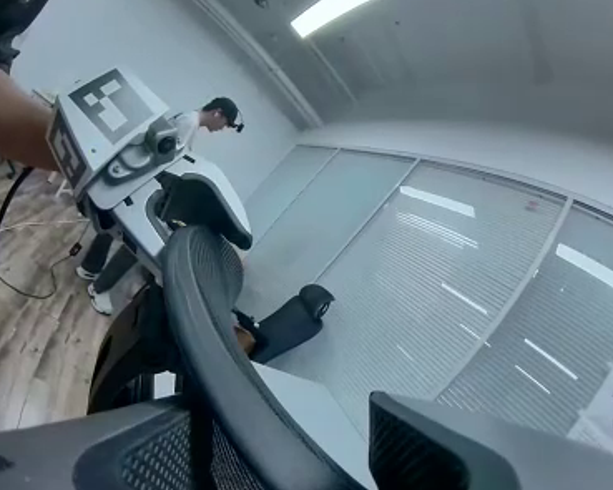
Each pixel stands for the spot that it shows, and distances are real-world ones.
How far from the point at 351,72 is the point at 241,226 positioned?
11.482ft

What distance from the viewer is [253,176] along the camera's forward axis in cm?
320.5

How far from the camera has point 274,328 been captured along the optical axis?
4.378 ft

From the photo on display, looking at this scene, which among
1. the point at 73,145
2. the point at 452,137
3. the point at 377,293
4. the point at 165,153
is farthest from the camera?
the point at 452,137

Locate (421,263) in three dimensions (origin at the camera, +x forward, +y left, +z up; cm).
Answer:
(131.0, -62.7, -9.1)

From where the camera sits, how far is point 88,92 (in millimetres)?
149

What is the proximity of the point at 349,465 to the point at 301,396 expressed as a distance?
1.070 ft

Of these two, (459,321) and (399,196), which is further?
(399,196)

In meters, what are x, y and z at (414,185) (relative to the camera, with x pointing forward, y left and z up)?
(1.649, -0.734, 0.416)

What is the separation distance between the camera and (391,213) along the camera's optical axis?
1635 mm

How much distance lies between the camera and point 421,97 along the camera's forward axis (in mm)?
2170

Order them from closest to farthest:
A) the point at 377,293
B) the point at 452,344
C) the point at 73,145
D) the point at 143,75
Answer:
the point at 73,145 < the point at 452,344 < the point at 377,293 < the point at 143,75

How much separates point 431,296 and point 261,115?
9.794 feet

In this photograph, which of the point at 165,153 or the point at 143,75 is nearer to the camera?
the point at 165,153

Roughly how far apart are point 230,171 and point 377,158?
6.085 ft

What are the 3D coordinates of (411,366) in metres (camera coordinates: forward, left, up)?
(1.040, -0.494, -0.553)

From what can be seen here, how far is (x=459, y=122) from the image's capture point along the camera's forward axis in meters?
1.687

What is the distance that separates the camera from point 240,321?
1433 millimetres

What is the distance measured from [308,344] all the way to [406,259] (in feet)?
2.516

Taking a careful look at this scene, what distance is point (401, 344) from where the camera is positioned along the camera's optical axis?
1.130 metres

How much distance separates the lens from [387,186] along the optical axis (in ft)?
5.864

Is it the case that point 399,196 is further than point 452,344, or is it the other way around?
point 399,196

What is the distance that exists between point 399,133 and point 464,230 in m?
1.186
